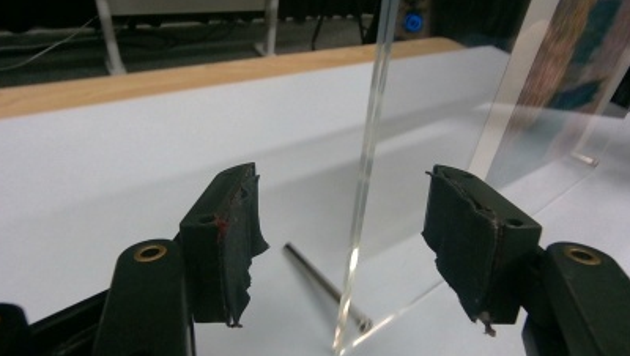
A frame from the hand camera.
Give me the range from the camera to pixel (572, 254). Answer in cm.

About 6.8 centimeters from the camera.

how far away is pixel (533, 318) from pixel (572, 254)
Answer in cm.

~1.6 centimeters

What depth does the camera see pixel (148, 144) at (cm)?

Around 26.6 centimeters.

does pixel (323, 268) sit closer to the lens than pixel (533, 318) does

no

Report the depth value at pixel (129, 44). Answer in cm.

About 172.1 centimeters from the camera.

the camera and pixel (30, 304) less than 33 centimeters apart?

yes

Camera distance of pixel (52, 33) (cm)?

It's 165.9 centimeters away.

